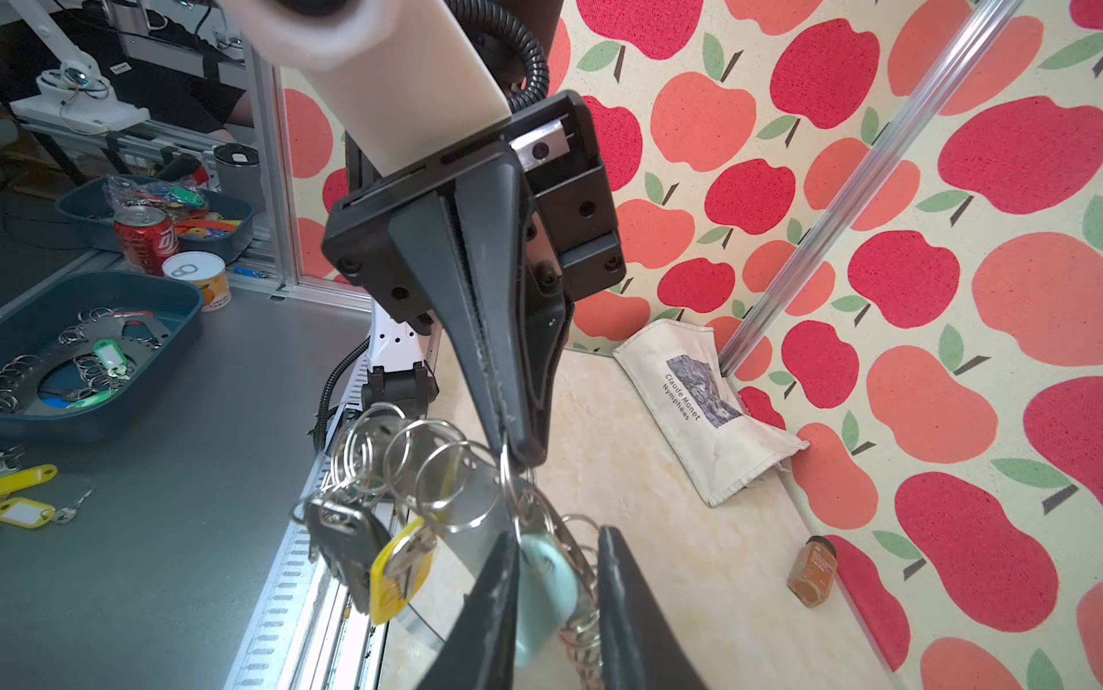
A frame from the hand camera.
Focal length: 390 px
What's the overall length of the brown jar at [817, 559]?
A) 4 centimetres
B) 11 centimetres
C) 6 centimetres
D) 19 centimetres
B)
How much is the distance from the cloth bag at [725, 447] to the brown jar at [817, 559]?
A) 14 centimetres
B) 9 centimetres
C) 6 centimetres
D) 20 centimetres
D)
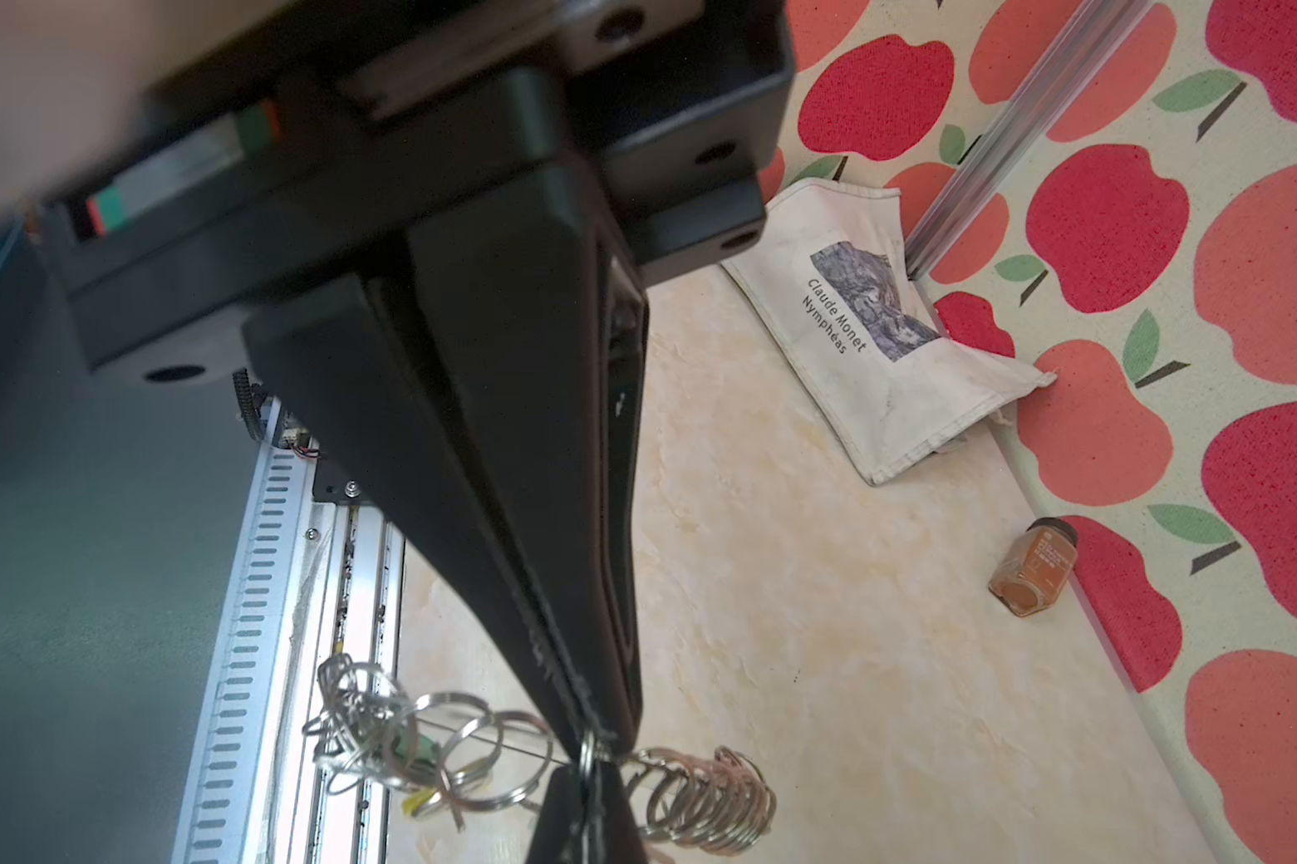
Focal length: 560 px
What's the overall length of the spice jar at [1031, 576]?
A) 11 centimetres
B) 17 centimetres
A)
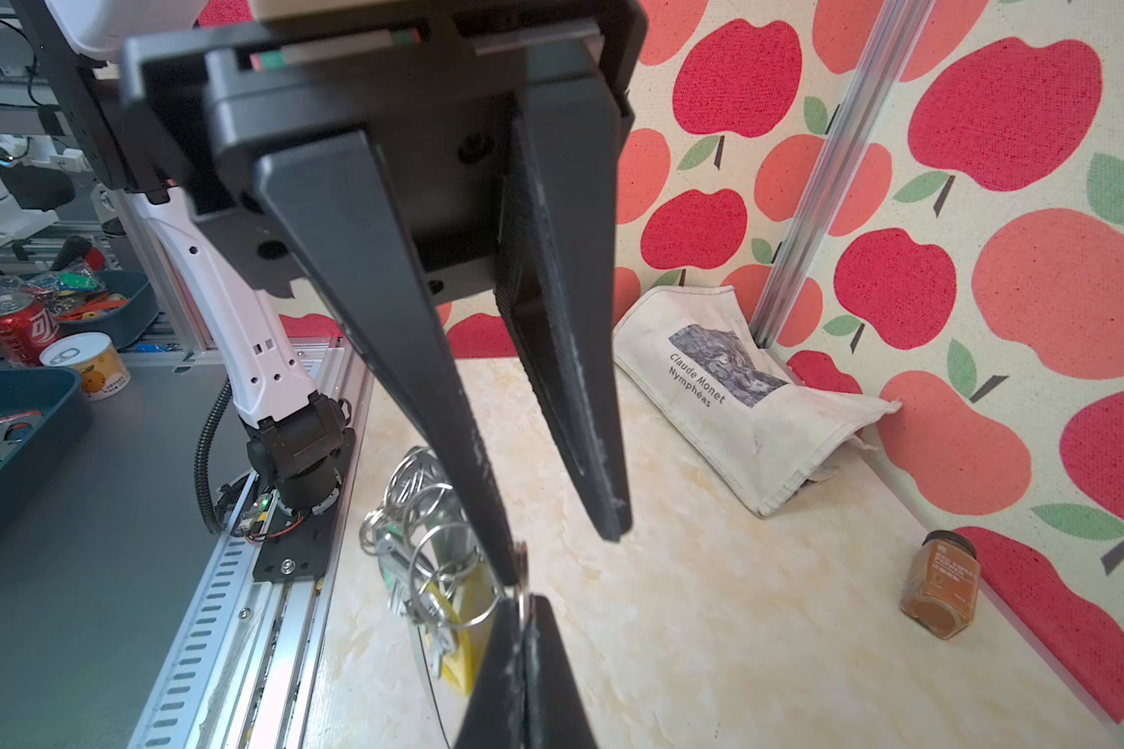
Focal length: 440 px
What's the overall length of the brown bottle at [942, 586]?
A) 11 centimetres
B) 6 centimetres
C) 4 centimetres
D) 2 centimetres
A)
